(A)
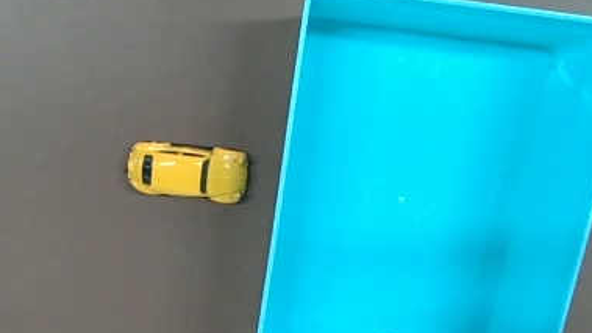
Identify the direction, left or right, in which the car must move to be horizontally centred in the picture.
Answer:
right
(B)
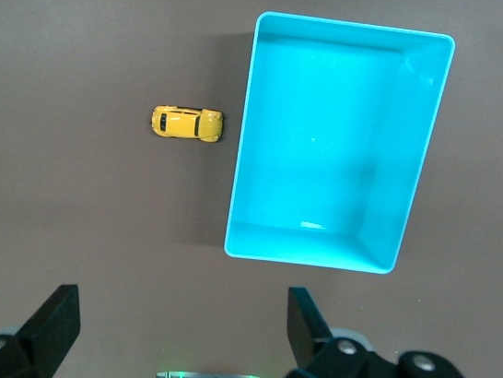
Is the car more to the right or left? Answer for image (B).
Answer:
left
